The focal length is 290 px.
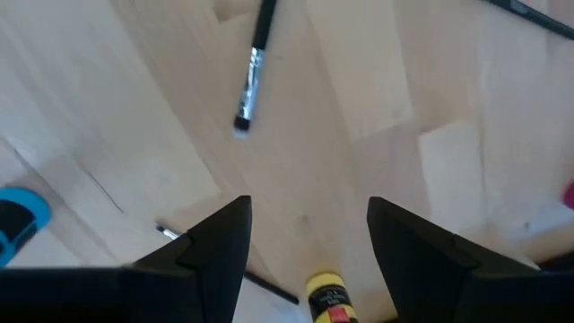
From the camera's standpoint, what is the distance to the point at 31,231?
6.80 inches

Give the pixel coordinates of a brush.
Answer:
[253, 65]

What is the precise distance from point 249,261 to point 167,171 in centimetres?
9.8

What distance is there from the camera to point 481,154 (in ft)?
0.717

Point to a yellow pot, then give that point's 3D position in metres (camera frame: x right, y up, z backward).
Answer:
[327,299], at (0.033, -0.109, -0.227)

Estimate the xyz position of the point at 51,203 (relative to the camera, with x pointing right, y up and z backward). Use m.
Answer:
(-0.153, -0.029, -0.189)

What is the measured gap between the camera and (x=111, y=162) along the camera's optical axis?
18.3 centimetres

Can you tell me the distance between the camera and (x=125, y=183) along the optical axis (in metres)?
0.190

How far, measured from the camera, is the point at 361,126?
0.195m

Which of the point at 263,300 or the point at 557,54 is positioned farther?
the point at 263,300

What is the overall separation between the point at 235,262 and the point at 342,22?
143mm

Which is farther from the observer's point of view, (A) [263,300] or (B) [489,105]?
(A) [263,300]

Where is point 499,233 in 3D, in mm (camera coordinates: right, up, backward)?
(192, -67, -260)

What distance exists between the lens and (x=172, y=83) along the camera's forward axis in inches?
6.56

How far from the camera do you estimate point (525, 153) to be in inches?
8.82

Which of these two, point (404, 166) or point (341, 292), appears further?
point (341, 292)

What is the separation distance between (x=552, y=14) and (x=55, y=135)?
311mm

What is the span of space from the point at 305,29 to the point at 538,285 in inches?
6.07

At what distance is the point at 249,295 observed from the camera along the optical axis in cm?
25.0
